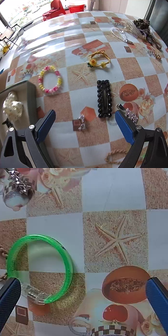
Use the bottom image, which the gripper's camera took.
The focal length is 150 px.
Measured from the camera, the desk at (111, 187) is 0.142 meters away.
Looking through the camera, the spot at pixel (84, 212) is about 0.149 meters away.
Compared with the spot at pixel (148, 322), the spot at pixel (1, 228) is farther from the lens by 0.024 meters.
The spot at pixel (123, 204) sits 0.141 meters from the camera.
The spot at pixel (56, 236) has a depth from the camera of 0.156 meters.
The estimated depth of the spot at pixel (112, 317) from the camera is 0.150 meters.
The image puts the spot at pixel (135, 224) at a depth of 0.141 meters.
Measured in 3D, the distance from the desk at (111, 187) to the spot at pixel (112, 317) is 0.137 meters.
